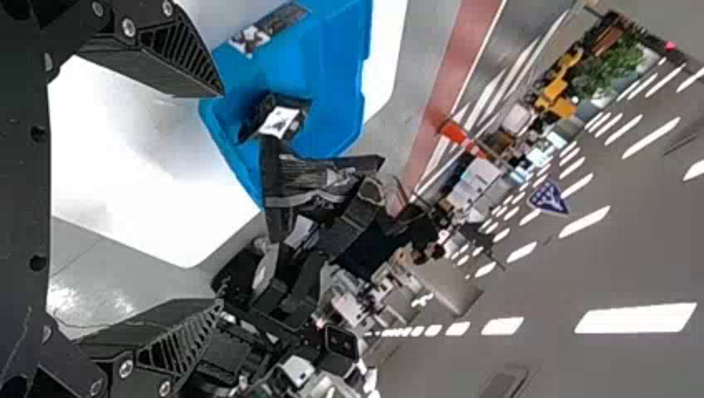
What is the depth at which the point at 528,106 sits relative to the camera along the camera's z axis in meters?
8.50

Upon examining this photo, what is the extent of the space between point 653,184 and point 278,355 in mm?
5903

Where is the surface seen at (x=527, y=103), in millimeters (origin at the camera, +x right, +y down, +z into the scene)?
(4175, -2254, 8543)

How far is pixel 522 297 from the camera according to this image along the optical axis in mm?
5426

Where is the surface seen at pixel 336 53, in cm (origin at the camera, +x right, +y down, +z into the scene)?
(-2.3, -20.4, 50.8)

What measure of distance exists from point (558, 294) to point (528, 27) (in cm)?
351.5

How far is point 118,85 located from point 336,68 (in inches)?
11.54

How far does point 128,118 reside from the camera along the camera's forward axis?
1.224 feet

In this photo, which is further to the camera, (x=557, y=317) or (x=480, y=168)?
(x=480, y=168)

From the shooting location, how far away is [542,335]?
4.21 metres

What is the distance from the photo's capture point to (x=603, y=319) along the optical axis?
3.42 meters

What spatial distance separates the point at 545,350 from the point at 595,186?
369.6 centimetres

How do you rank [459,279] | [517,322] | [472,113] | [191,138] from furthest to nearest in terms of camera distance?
[459,279], [472,113], [517,322], [191,138]

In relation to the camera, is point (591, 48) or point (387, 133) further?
point (591, 48)

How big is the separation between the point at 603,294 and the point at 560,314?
572 mm

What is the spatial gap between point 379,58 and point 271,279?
1.655ft

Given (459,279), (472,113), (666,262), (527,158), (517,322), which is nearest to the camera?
(666,262)

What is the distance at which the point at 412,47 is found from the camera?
2.65 metres

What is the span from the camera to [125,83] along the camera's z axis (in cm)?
34.5

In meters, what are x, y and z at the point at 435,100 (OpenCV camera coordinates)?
(0.918, -1.075, 3.951)

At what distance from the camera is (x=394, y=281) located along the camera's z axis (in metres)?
8.48

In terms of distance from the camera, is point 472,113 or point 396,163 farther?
point 472,113

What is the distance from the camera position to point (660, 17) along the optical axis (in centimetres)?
186.5
